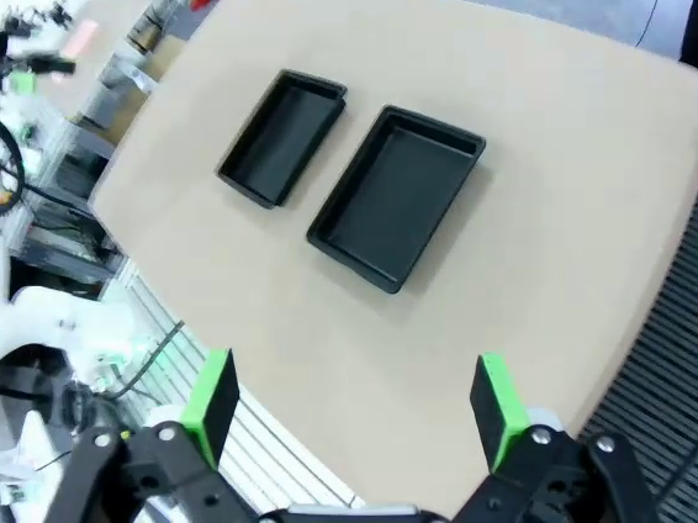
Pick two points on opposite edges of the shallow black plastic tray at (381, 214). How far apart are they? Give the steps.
Real size ≈ 19.0 cm
Edges: (350, 267), (437, 121)
Apparent size = √((437 - 350)² + (267 - 121)²) = 170 px
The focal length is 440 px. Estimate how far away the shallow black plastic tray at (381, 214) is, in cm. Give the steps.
Depth = focal length × real size / apparent size = 440 × 19.0 / 170 = 49.2 cm
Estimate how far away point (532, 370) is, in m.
0.38
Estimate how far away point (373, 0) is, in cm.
63.2
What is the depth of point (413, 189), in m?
0.49
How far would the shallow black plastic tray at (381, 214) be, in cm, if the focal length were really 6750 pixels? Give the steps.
Depth = focal length × real size / apparent size = 6750 × 19.0 / 170 = 754.4 cm
